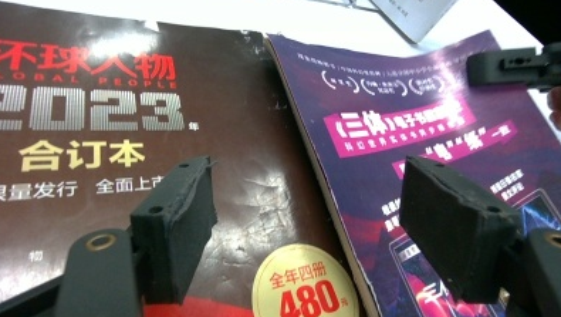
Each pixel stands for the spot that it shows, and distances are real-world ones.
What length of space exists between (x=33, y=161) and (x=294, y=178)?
0.346 feet

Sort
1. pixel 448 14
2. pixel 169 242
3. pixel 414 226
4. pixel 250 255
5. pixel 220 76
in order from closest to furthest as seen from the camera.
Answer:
pixel 169 242
pixel 414 226
pixel 250 255
pixel 220 76
pixel 448 14

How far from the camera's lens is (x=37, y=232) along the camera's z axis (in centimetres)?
10.0

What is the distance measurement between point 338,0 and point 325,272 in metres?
0.263

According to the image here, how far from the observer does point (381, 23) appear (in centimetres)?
30.7

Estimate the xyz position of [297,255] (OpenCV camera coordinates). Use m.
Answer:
(0.007, 0.040, 0.130)

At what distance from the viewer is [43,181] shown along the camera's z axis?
10.9 cm

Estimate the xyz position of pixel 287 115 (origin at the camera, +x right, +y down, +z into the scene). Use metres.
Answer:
(0.004, -0.024, 0.175)

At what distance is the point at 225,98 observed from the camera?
164 mm

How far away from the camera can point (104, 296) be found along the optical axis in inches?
1.97

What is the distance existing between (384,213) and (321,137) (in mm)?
47

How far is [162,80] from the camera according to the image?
0.509 ft

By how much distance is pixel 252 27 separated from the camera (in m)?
0.216

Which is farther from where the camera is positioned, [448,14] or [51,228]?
[448,14]

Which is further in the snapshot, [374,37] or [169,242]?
[374,37]

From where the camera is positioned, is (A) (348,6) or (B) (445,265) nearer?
(B) (445,265)

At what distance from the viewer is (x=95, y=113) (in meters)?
0.131

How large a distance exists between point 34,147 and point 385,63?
0.707 feet

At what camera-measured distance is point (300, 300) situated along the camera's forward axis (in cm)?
12.0

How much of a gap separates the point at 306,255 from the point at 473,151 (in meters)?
0.145

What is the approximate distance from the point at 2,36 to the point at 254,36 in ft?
0.427

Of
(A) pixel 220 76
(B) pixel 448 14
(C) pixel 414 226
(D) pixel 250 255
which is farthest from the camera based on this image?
(B) pixel 448 14

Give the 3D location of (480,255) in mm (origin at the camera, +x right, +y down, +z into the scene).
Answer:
(44, 21, 67)
